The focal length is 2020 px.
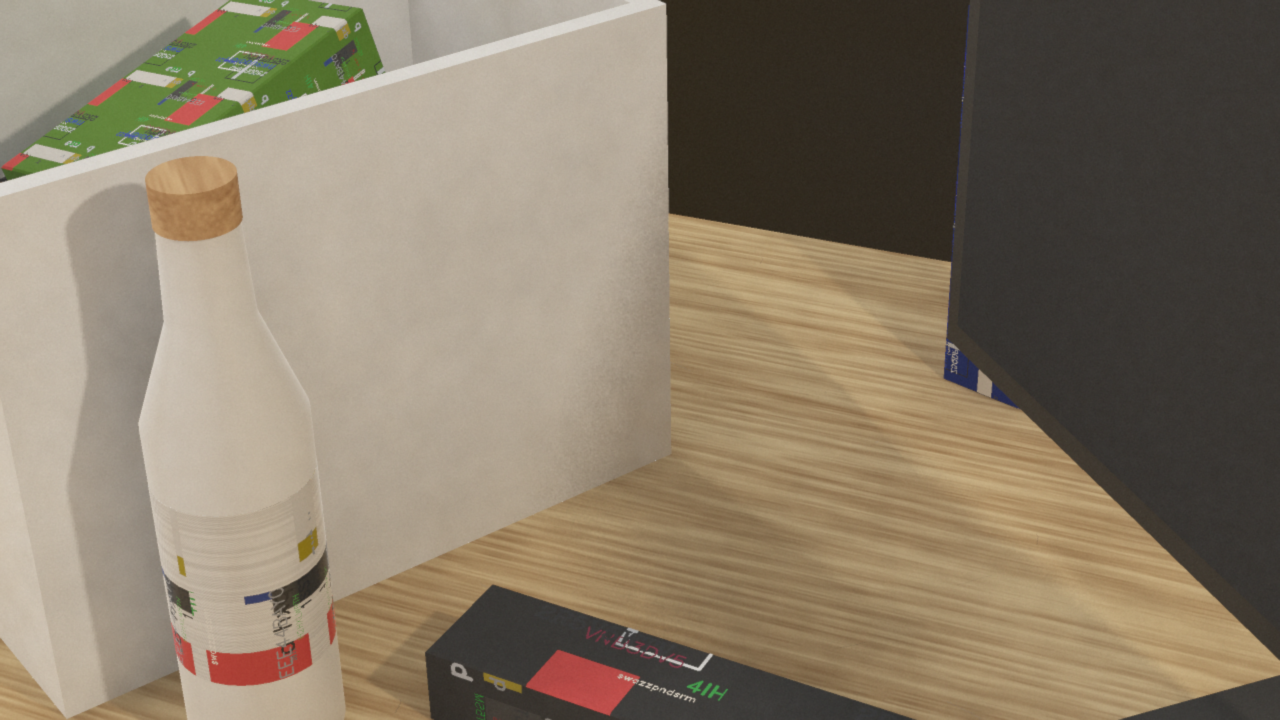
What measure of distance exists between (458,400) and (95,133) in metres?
0.182

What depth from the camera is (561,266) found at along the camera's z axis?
85.3cm

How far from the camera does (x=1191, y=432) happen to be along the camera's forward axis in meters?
0.707

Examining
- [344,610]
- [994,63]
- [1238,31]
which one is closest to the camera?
[1238,31]

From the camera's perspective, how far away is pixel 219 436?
2.257ft

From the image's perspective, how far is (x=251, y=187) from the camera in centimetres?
74.3

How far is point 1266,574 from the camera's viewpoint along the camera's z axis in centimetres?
68.0

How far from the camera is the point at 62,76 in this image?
885mm

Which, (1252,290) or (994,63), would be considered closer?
(1252,290)

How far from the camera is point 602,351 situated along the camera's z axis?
88.8cm

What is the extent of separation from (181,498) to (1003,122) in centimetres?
34.5

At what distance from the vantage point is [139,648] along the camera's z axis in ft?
2.605

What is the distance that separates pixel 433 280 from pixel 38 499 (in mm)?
176

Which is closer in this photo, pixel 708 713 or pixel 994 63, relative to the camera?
pixel 708 713

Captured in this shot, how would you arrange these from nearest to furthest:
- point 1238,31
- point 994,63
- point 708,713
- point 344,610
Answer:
1. point 1238,31
2. point 708,713
3. point 994,63
4. point 344,610

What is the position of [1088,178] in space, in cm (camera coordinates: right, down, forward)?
(16.4, -6.6, 74.0)

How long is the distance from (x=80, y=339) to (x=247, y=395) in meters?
0.077

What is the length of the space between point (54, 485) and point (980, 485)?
1.338 ft

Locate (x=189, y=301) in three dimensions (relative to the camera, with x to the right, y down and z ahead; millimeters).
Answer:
(-150, -20, 675)

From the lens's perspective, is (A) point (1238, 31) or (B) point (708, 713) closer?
(A) point (1238, 31)

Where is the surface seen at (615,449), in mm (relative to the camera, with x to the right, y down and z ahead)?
(-11, 41, 918)

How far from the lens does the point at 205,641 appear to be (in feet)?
2.399

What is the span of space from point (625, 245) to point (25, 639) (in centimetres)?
29.4
